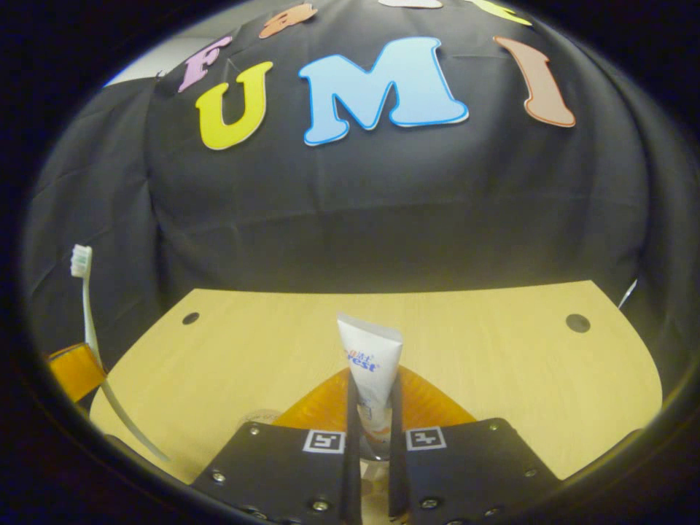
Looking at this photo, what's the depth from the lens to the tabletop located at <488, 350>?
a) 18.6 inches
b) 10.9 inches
b
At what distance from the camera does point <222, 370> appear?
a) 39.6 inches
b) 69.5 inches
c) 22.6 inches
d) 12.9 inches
d
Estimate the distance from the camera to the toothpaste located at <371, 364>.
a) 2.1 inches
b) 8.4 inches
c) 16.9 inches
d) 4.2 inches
d
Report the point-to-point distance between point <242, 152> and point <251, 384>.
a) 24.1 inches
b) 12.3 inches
a
